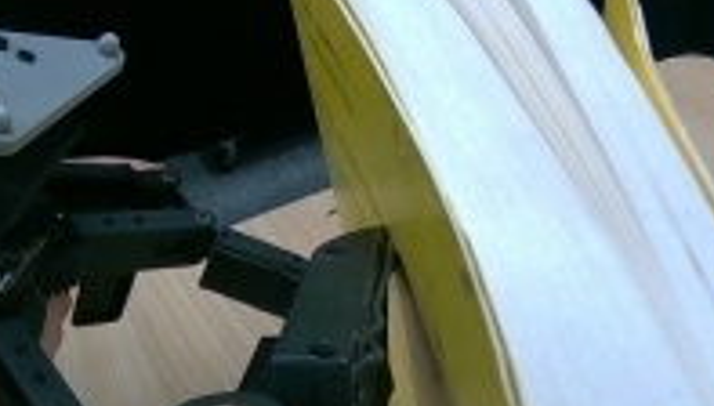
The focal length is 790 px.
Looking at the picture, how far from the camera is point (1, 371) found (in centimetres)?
20.9

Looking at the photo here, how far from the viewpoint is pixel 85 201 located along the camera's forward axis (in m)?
0.27

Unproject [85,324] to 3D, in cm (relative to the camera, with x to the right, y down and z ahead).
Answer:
(-9.3, 4.2, 28.0)

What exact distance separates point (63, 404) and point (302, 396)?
15.2cm

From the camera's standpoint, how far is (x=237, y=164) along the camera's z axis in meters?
1.67

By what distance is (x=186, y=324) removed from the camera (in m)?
0.39

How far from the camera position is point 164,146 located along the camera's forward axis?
4.906 feet

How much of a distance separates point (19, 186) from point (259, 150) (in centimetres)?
143.9

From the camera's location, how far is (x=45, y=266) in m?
0.24

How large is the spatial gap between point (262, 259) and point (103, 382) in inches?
5.22

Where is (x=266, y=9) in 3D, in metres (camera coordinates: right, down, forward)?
(-0.155, -0.339, 1.422)

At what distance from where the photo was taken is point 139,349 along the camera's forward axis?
378mm

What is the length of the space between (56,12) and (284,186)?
52.2 centimetres

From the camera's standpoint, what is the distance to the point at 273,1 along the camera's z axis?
141.7cm

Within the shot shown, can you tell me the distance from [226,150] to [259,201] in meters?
0.14

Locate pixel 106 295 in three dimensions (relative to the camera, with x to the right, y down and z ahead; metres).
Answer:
(-0.085, 0.032, 0.277)

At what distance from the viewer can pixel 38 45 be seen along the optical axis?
0.22 metres
